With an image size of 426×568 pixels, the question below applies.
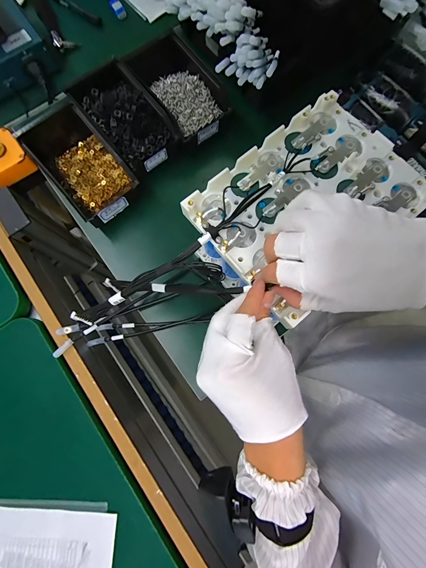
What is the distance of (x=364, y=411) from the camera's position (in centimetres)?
30.5

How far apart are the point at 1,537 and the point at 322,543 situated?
0.368 metres

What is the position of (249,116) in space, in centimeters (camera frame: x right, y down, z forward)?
(6.9, -31.9, 50.6)

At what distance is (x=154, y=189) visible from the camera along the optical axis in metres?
0.464

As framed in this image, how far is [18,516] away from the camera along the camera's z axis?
0.319m

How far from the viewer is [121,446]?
13.69 inches

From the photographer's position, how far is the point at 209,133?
453 millimetres

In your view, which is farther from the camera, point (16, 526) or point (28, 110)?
point (28, 110)

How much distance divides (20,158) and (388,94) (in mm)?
641

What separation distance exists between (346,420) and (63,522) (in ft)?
1.192

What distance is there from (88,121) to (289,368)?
46.3cm

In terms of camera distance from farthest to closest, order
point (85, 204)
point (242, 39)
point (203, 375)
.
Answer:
1. point (85, 204)
2. point (242, 39)
3. point (203, 375)

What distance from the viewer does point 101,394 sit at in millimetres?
364

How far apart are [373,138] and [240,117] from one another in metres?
0.268

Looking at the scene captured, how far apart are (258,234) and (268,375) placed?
153 mm

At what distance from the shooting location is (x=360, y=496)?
0.717 feet

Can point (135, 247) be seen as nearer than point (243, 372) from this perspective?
No

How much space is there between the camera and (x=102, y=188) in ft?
1.450

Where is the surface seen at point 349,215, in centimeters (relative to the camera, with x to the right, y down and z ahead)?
(10.2, -5.2, 19.9)

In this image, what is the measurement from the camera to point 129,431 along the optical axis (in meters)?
0.361

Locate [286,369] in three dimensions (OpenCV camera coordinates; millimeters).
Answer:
(61, 71, 218)

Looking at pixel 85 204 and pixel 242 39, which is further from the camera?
pixel 85 204

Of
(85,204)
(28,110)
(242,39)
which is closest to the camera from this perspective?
(242,39)
